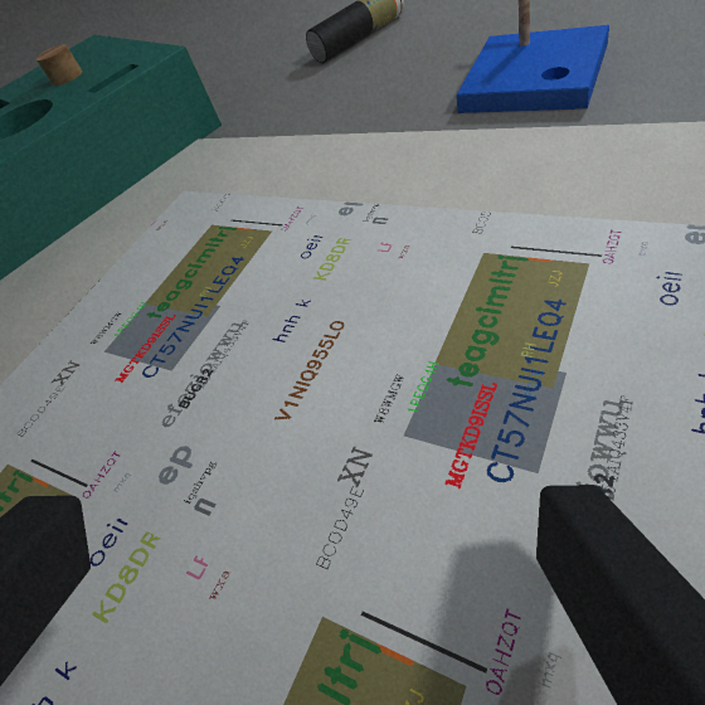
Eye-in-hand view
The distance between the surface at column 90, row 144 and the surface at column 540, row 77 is 0.229 metres.
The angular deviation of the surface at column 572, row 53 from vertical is 90 deg.
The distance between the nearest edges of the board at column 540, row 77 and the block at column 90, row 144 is 0.149 metres.
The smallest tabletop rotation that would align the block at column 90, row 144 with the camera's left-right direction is 47 deg.
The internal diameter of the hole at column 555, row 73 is 0.012 metres.
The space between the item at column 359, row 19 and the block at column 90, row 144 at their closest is 0.081 metres.
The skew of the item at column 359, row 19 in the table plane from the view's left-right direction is 40 deg.
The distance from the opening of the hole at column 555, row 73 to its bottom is 0.005 metres.
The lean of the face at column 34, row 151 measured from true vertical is 1 deg.
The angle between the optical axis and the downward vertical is 42 deg.
